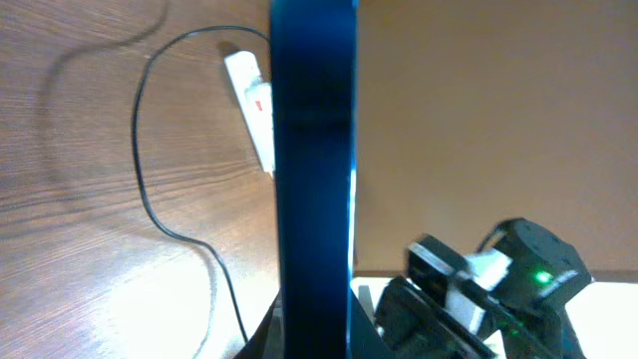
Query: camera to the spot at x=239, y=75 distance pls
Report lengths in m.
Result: 0.524
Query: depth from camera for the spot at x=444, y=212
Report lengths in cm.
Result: 89.0
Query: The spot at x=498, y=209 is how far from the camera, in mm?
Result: 826
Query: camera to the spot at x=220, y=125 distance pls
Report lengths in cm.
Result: 49.0
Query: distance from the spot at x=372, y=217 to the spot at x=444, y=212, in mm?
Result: 208
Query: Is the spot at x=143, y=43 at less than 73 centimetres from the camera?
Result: yes
